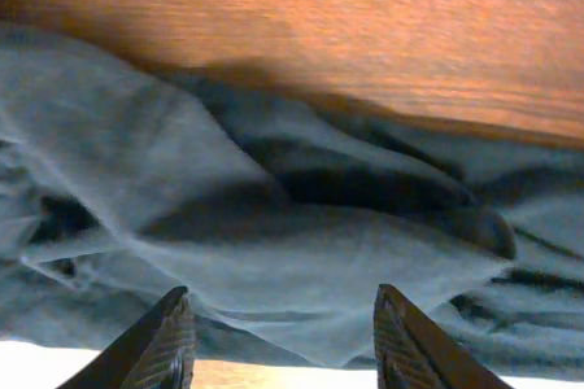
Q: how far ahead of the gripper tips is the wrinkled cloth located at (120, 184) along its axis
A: 9.7 centimetres
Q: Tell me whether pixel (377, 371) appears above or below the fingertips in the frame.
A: Below
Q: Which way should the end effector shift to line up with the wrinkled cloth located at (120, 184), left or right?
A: Left
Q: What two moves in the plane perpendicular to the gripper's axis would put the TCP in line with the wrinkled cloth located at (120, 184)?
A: Left by 7.6 centimetres, down by 2.3 centimetres
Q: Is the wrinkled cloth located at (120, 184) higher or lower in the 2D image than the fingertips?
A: Higher
